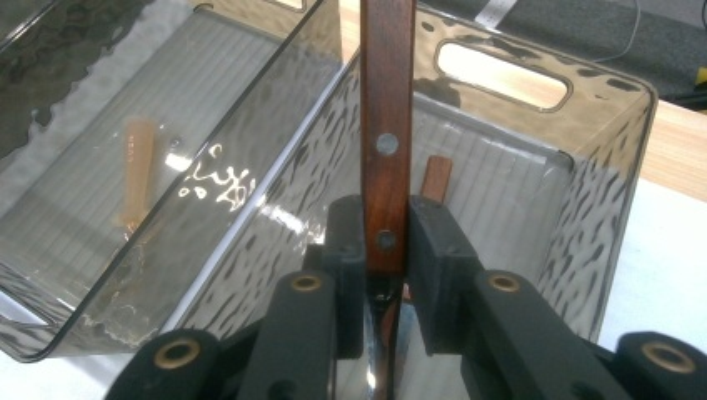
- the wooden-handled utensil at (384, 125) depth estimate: 9 centimeters
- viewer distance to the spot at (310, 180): 21 centimeters
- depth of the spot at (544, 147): 26 centimeters
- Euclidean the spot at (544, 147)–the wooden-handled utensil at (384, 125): 21 centimeters
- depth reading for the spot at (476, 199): 25 centimeters
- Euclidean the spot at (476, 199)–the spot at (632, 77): 11 centimeters
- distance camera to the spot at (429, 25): 22 centimeters
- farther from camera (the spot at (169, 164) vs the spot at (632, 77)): the spot at (169, 164)
